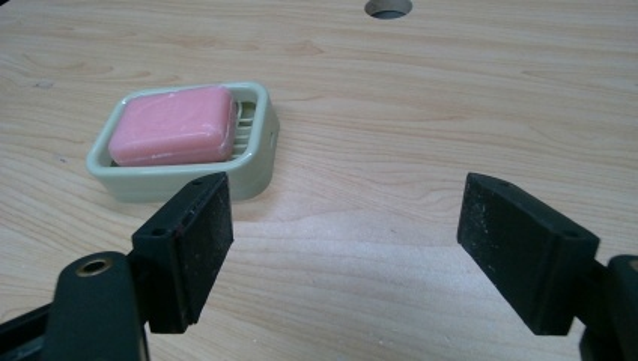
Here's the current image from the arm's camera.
Q1. To drop the pink soap bar out of the shot soonest, which way should the camera pan, right or left?
A1. Right

Q2. Is the pink soap bar most distant from the right or left edge of the photo?
A2. Right

